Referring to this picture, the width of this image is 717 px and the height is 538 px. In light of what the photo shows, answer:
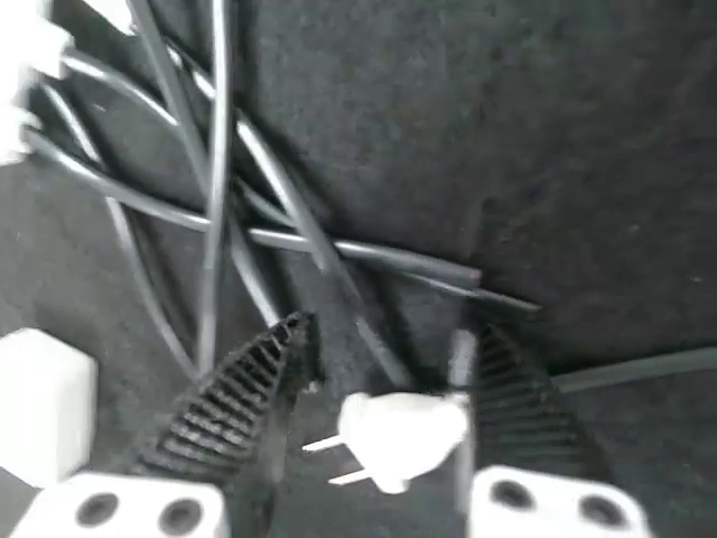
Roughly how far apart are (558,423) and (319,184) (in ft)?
0.233

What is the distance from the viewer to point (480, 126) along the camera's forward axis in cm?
10.3

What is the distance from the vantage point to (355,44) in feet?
0.351

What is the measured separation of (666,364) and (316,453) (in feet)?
0.308

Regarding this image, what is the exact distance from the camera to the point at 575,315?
0.355 ft

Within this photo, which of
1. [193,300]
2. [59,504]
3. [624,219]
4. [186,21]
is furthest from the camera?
[193,300]

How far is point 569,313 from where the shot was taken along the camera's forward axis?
4.28 inches

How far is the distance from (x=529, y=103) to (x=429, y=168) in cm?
2.3

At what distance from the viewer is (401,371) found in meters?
0.128

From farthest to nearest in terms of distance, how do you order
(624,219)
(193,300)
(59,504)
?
(193,300)
(624,219)
(59,504)

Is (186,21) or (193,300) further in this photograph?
(193,300)

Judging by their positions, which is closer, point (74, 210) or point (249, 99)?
point (249, 99)

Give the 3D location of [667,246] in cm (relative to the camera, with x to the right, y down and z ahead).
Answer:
(6.0, -0.3, 9.8)

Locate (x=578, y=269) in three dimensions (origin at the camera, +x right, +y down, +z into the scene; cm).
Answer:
(4.7, 0.2, 10.5)

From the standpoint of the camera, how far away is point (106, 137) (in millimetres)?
140

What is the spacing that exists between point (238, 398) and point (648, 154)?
0.090 metres

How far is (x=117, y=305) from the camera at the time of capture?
0.529 ft

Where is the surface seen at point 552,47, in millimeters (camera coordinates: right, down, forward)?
(37, -39, 94)

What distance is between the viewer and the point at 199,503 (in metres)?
0.075

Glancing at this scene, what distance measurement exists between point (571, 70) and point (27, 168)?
0.503 ft

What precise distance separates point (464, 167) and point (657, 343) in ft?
0.174

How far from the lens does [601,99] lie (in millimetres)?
94

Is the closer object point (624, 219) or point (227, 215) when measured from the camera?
point (624, 219)
